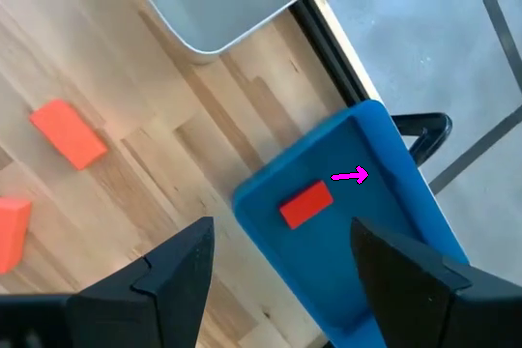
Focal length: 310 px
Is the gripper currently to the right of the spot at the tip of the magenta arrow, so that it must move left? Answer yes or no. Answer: No.
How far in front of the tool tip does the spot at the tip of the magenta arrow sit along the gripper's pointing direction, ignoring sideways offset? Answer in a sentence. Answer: The spot at the tip of the magenta arrow is 0.276 m ahead.
